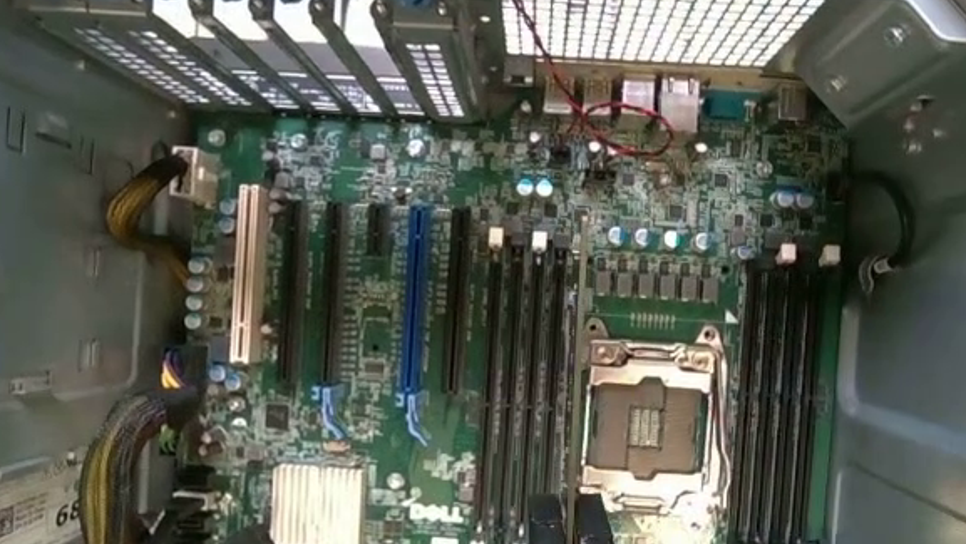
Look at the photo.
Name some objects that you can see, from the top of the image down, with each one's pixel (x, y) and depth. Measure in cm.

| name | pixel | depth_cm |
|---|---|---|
| black memory slot | [337, 215] | 32.0 |
| black memory slot | [461, 218] | 31.8 |
| black memory slot | [295, 220] | 31.9 |
| black memory slot | [536, 338] | 32.1 |
| blue expansion slot | [409, 382] | 31.9 |
| black memory slot | [544, 482] | 32.3 |
| black memory slot | [486, 496] | 32.3 |

